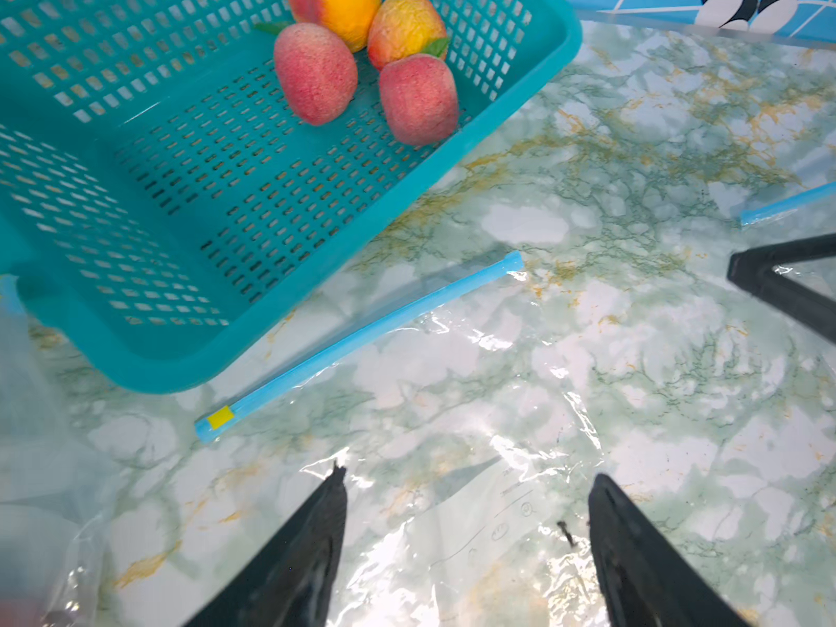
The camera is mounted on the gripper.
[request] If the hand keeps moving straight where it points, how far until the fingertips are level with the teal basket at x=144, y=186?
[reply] 0.223 metres
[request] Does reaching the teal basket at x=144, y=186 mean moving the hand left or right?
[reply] left
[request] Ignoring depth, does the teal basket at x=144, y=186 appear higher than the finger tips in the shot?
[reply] yes
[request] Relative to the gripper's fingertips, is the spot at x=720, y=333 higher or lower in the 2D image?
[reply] higher
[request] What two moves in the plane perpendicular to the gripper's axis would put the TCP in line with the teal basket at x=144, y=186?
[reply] 0.253 metres left and 0.035 metres up
